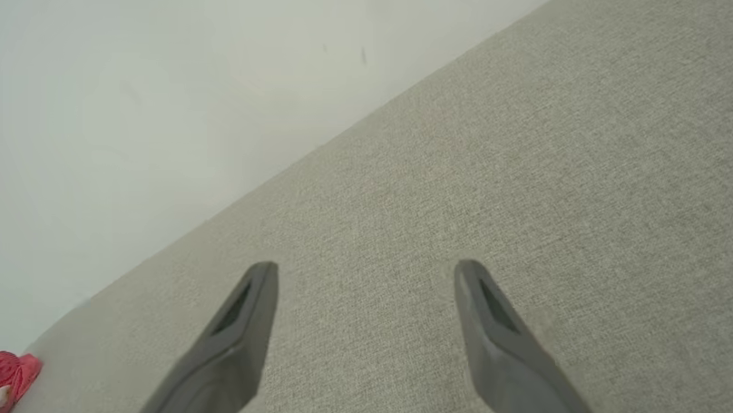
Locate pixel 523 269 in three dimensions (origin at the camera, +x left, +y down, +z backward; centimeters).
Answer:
(-6.8, 2.7, -18.9)

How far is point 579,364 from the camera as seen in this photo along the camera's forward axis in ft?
0.502

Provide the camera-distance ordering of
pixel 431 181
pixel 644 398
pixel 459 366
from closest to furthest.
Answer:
1. pixel 644 398
2. pixel 459 366
3. pixel 431 181

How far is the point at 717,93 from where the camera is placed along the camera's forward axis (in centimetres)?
19.1

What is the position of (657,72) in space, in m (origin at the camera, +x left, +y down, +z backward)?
(-0.147, -0.068, -0.221)

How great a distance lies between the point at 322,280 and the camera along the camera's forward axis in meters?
0.259

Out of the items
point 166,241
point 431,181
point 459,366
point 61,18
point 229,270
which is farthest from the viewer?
point 166,241

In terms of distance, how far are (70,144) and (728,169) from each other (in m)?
0.687

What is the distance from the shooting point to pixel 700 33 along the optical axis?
0.730 feet

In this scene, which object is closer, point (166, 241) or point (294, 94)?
point (294, 94)

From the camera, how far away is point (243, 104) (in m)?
0.564

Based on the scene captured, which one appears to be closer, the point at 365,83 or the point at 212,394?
the point at 212,394

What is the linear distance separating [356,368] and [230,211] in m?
0.286

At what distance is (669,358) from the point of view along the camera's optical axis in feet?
0.456

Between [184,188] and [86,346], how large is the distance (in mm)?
275

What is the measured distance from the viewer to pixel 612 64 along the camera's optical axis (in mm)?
244

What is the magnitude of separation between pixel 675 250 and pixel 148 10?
1.779ft

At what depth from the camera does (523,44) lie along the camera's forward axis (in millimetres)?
323

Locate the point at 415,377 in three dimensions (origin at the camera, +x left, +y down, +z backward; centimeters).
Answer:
(-2.0, 7.2, -18.4)

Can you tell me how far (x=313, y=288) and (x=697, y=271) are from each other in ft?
0.609

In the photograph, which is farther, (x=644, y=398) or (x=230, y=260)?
(x=230, y=260)

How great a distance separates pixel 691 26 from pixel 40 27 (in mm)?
615

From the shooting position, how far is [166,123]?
0.578m
